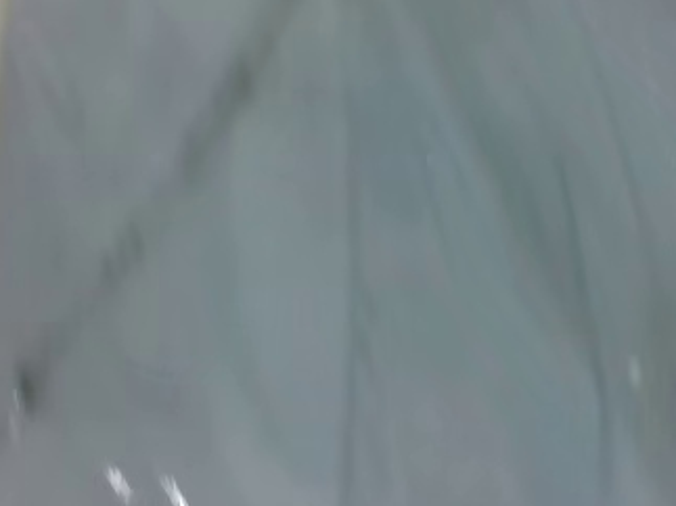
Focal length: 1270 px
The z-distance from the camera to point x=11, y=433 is 11.0 inches.
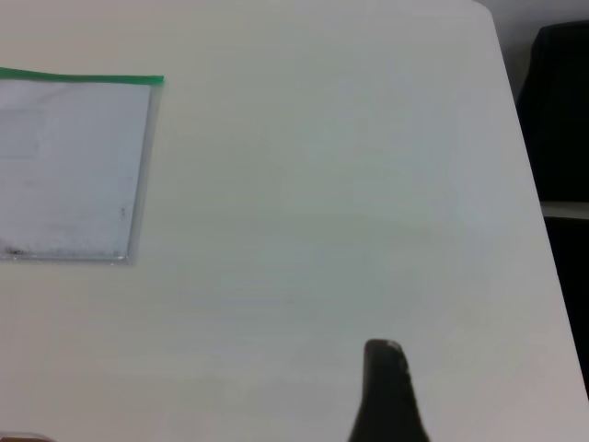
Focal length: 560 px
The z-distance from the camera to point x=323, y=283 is 19.9 inches.
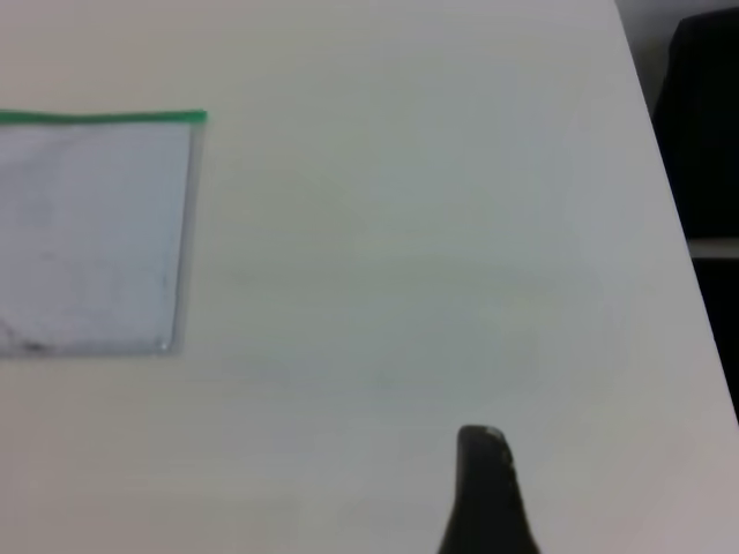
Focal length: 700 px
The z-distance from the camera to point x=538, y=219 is 22.7 inches.
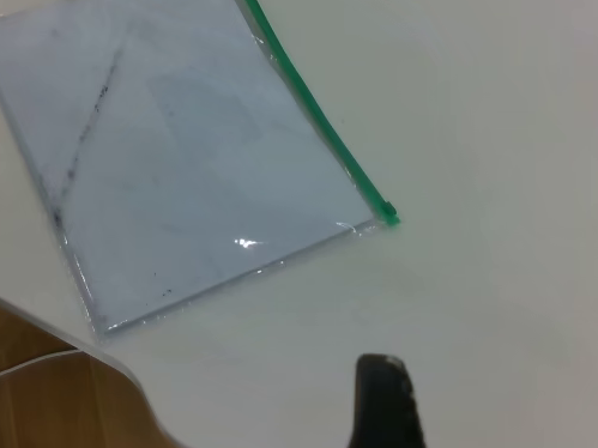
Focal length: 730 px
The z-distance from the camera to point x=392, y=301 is 20.3 inches.
